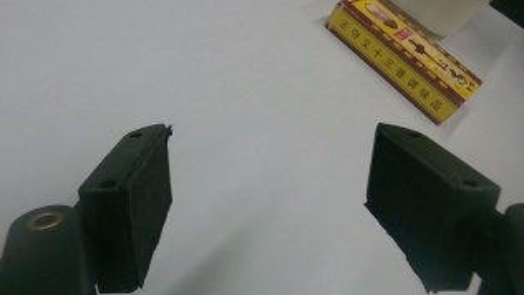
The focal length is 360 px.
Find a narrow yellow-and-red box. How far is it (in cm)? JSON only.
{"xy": [436, 82], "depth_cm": 25.8}
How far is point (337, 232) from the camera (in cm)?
17.8
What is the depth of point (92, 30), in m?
0.20
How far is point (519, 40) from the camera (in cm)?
45.8
